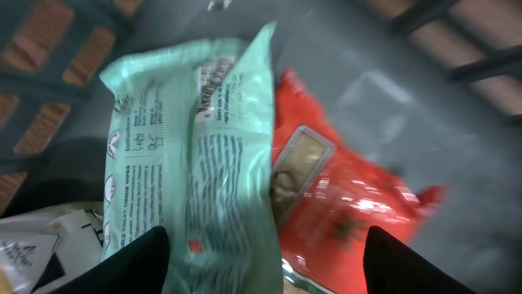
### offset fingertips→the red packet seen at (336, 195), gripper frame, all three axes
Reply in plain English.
1.2 in to the right, 0.3 in up and 0.6 in forward to reach the red packet seen at (336, 195).

